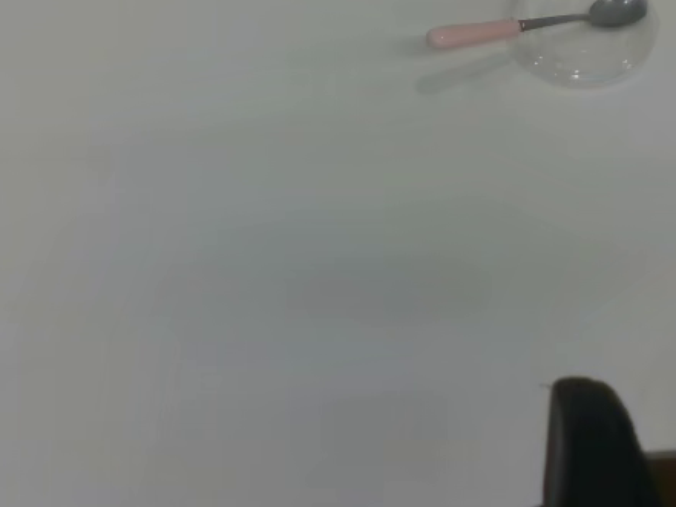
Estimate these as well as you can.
### What's the range from the camera to point column 488, row 195? (in cm) Just the number.
51.8

### Find the real distance, not the image one, between the pink spoon near column 535, row 23 and point column 331, row 282. (in cm) Just the number.
20.5

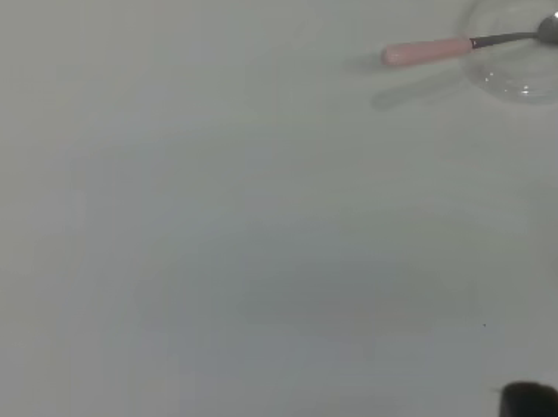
### What's the range from the camera to the pink spoon near column 487, row 40? (in cm) Just the number.
56.5

### Find the real distance, not the image one, between point column 322, row 84 and the pink spoon near column 487, row 40. (in cm) Just the number.
10.8

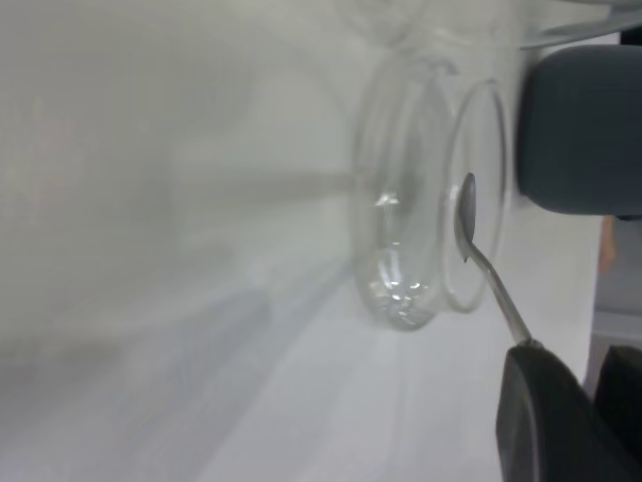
### What's the range from the camera to the lid near column 402, row 293? (in cm) Just the number.
22.9

### Find the real distance, not the image one, between the spoon near column 471, row 248 and the lid near column 402, row 293. (in cm) Just the number.
8.4

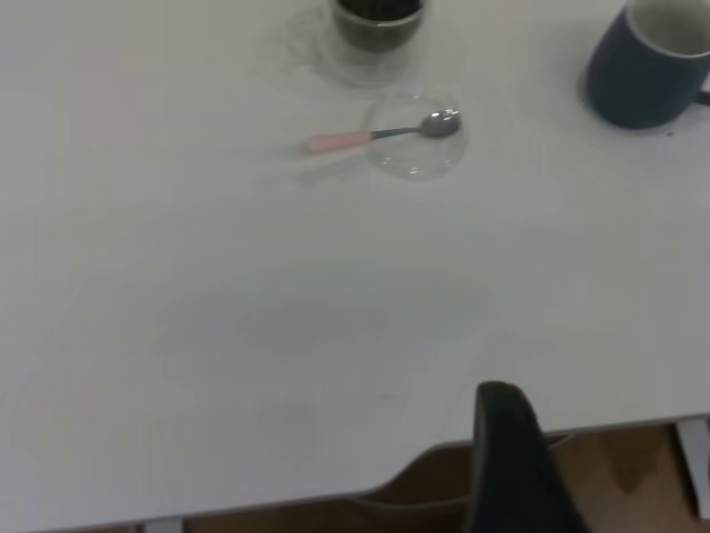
### What's the range from the camera to the spoon near column 377, row 136? (in cm) Just the number.
57.1

### Find the real distance, not the image one, between the spoon near column 377, row 136 and point column 137, row 30. (in cm) Just the number.
23.6

